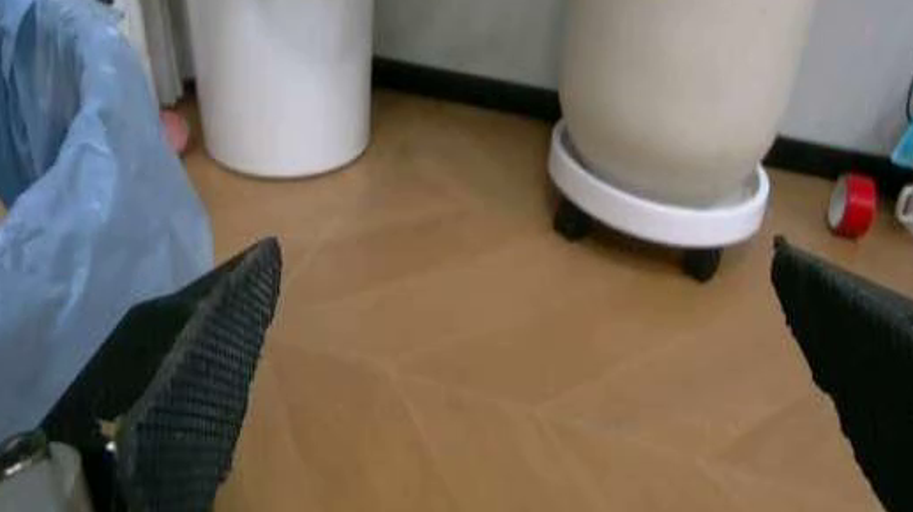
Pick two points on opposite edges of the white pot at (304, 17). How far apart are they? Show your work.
True size ≈ 33.9 cm
Endpoints: (188, 17), (371, 17)
Apparent size = 371 - 188 = 183 px
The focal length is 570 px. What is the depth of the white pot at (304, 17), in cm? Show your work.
Depth = focal length × true size / apparent size = 570 × 33.9 / 183 = 105.6 cm
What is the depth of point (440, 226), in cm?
104.3
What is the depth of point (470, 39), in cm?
145.6
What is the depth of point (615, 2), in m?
0.86
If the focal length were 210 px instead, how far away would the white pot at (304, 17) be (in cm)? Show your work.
Depth = focal length × true size / apparent size = 210 × 33.9 / 183 = 38.9 cm
